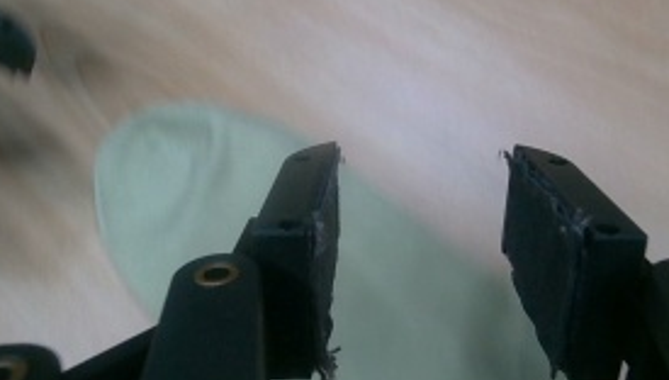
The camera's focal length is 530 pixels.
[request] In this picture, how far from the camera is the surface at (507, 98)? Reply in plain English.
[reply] It's about 18.2 centimeters away.
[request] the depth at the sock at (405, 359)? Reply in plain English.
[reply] About 15.3 centimeters.
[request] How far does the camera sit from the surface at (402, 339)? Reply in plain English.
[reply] 15.5 centimeters from the camera.
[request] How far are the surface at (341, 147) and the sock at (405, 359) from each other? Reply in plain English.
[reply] About 7.4 centimeters apart.
